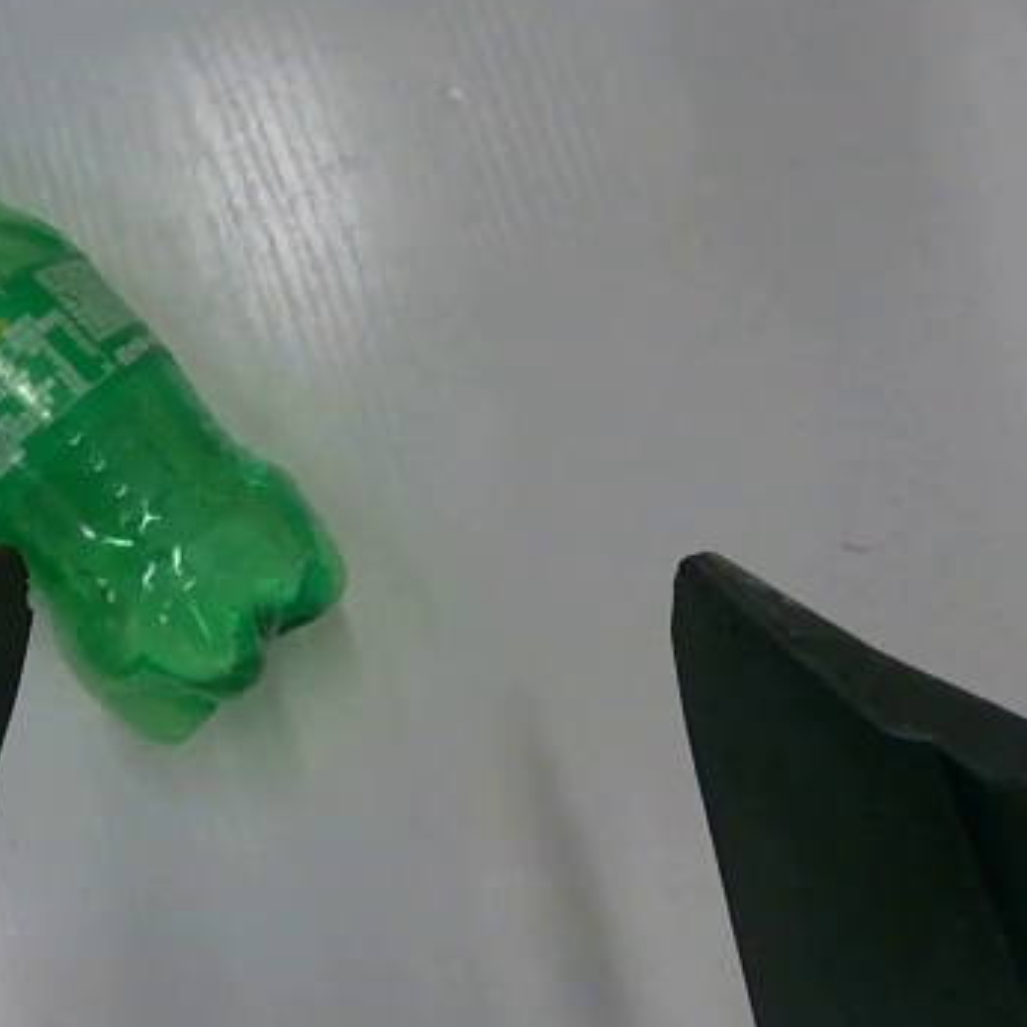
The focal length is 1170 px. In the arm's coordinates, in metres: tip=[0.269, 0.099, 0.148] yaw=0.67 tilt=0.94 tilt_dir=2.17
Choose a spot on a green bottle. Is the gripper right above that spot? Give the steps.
Green bottle: at (43, 446)
Spot straight below the gripper: (321, 551)
Offset right in the image ≈ -0.054 m
Offset up in the image ≈ 0.021 m
Image right, in the arm's axes = (cos(yaw), sin(yaw)) = (cos(0.67), sin(0.67)) = (0.784, 0.621)
Image up, in the arm's axes = (-sin(yaw), cos(yaw)) = (-0.621, 0.784)
Move = offset right × image right + offset up × image up = -0.054 × (0.784, 0.621) + 0.021 × (-0.621, 0.784) = (-0.055, -0.017) m
Target = tip + move = (0.269, 0.099) + (-0.055, -0.017) = (0.214, 0.082) m
Length of the move = √((-0.055)² + (-0.017)²) = 0.058 m
Lined up (within 0.02 m)? 0.058 ≥ 0.02, so no
